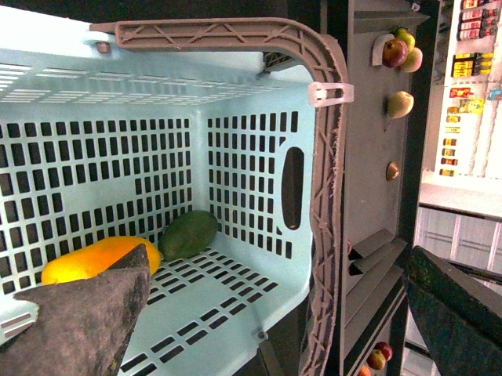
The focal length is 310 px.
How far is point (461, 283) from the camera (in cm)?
7.9
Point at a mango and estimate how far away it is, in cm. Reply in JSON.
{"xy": [94, 258], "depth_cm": 34.1}
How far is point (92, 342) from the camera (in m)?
0.07
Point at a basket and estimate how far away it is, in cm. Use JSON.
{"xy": [251, 150], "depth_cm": 41.5}
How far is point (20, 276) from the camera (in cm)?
31.8
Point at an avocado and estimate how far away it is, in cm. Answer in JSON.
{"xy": [188, 233], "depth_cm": 42.9}
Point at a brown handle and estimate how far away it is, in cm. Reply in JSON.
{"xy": [326, 157], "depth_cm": 15.6}
